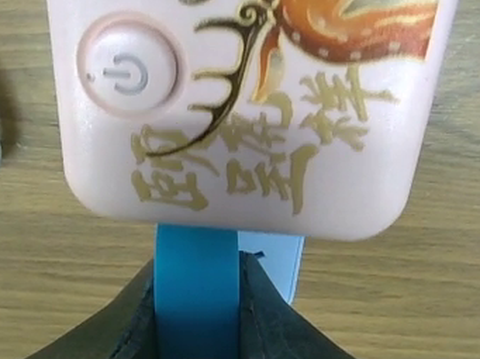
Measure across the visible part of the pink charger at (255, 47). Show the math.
True size ≈ 5.4 cm
Opposite edges: (52, 47), (445, 47)
Apparent size = 445 - 52 = 393 px
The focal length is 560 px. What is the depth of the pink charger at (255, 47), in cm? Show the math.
Depth = focal length * true size / apparent size = 560 * 5.4 / 393 = 7.7 cm
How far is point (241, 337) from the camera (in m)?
0.11
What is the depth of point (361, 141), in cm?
8.0
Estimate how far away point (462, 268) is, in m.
0.20
